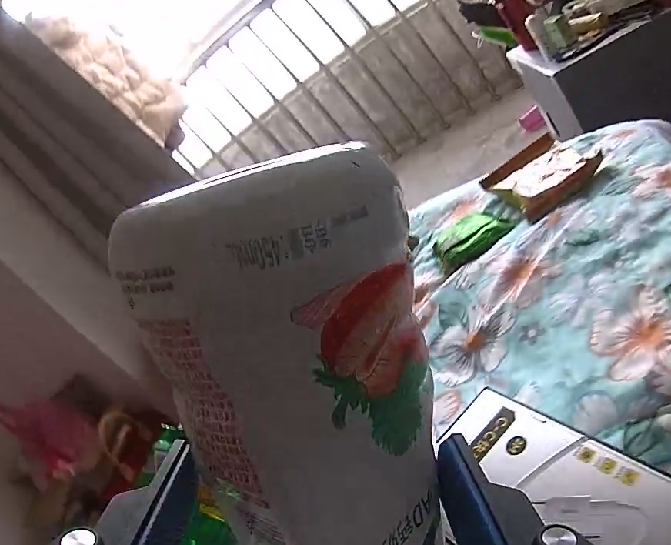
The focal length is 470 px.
The distance between the lens and the spot at pixel (344, 66) is 215.2 centimetres.
The distance between the lens and the spot at pixel (630, 99) is 82.5 centimetres.
The distance between the lens and the spot at pixel (581, 338) is 25.3 centimetres.
The distance between the lens and the spot at pixel (250, 469) is 8.5 centimetres.
The distance between the lens and the spot at pixel (18, 93) is 118.5 centimetres.
The distance between the lens and the spot at pixel (151, 444) is 131.4 centimetres.
From the viewpoint of this photo, the spot at pixel (579, 123) is 87.2 centimetres away.
